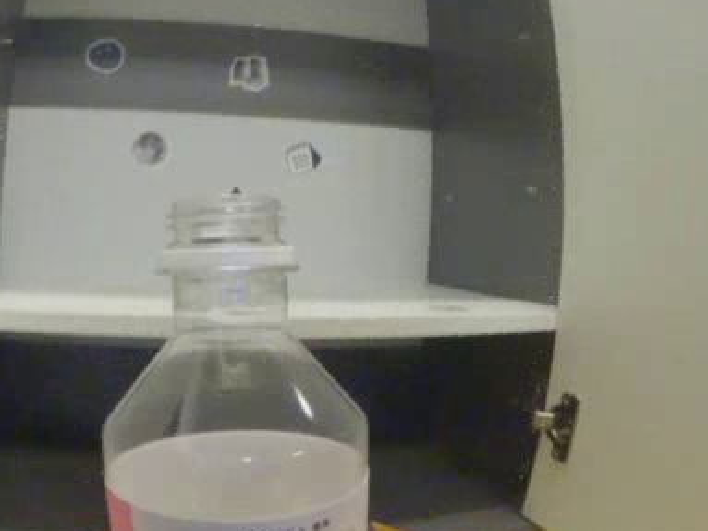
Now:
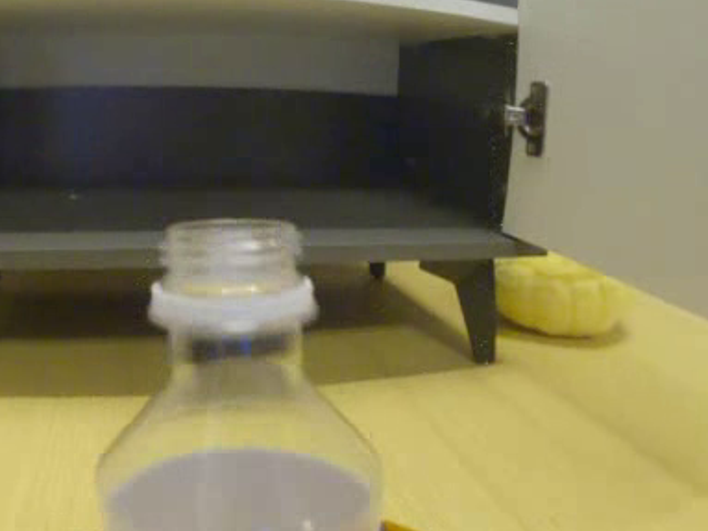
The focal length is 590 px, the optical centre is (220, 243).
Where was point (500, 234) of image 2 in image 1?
[519, 516]
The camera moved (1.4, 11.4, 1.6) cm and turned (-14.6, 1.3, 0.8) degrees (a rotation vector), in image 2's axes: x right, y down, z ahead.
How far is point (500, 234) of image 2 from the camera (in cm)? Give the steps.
Match in image 1: (519, 516)
Lens distortion: too large to triangulate
Depth ≈ 33.5 cm
